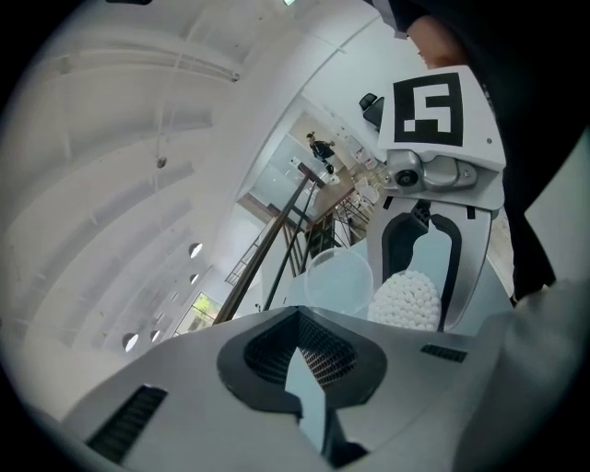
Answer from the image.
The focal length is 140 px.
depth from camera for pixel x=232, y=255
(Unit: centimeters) 552.8
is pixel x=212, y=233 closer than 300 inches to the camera Yep
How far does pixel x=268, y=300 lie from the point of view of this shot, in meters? 0.862
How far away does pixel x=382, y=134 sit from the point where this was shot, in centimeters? 9.1
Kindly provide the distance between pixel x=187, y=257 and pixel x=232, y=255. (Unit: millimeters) 1978
